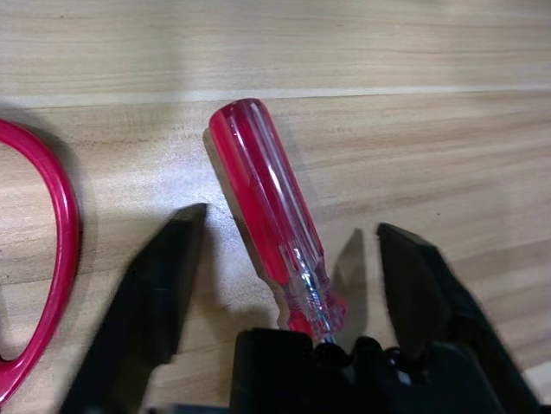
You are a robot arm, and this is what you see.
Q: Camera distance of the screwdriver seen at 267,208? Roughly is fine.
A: 4 in
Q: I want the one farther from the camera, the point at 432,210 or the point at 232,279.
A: The point at 432,210
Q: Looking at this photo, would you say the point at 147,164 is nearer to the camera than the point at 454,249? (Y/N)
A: Y
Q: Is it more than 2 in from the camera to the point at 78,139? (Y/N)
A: Y
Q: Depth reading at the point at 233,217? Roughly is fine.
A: 5 in
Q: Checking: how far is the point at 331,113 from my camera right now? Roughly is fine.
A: 6 in
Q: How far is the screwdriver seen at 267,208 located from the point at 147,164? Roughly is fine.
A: 2 in
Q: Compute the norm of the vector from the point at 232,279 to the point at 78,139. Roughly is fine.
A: 3 in
